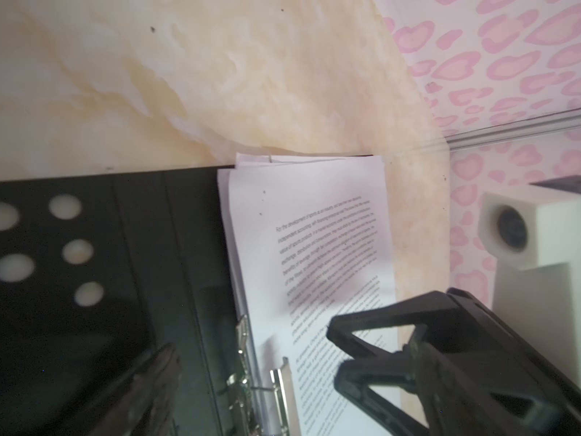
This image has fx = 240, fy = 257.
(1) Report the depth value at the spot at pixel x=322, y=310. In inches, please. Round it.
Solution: Roughly 8 inches from the viewpoint.
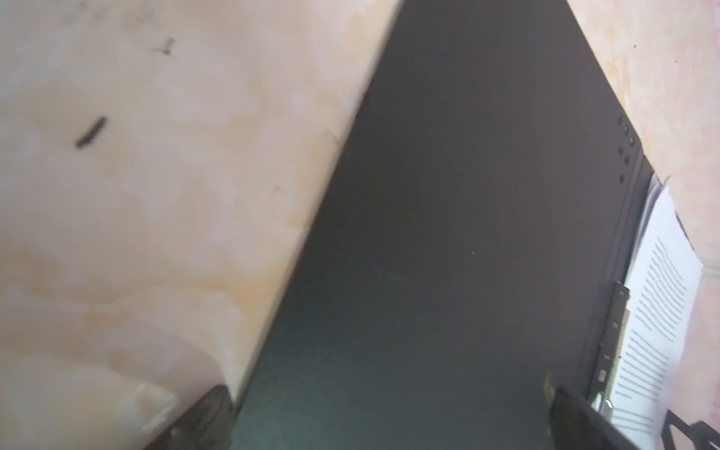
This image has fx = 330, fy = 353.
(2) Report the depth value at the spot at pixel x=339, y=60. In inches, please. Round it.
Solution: Roughly 4 inches from the viewpoint.
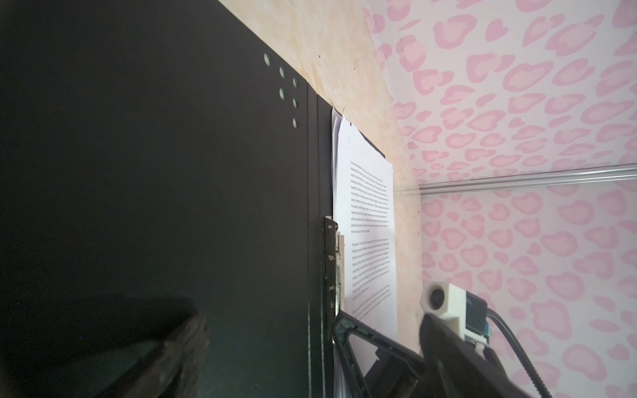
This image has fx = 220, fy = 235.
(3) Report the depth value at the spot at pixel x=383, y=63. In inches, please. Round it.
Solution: Roughly 18 inches from the viewpoint.
